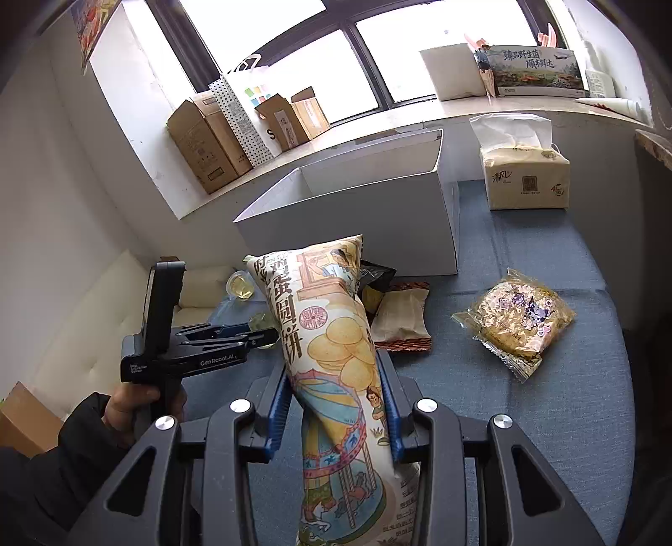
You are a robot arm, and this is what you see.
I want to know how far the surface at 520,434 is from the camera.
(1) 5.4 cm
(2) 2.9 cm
1

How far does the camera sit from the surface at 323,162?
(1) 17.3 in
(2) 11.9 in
1

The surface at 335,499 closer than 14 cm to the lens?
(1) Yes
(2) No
1

